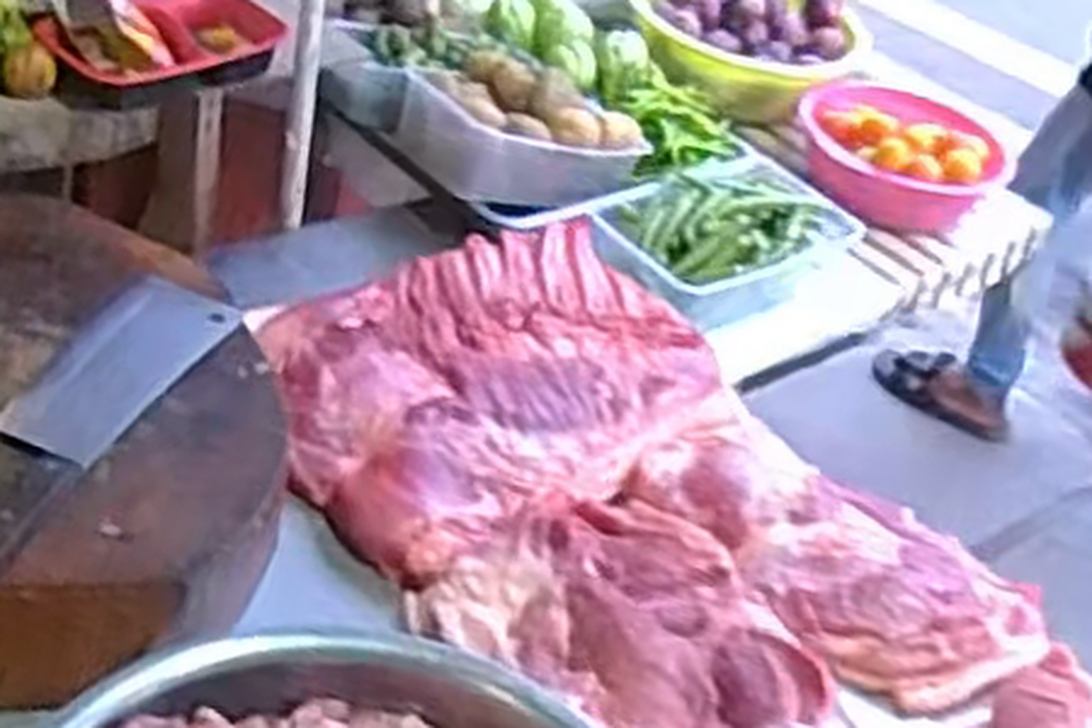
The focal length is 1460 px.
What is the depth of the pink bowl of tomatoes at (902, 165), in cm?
165.2
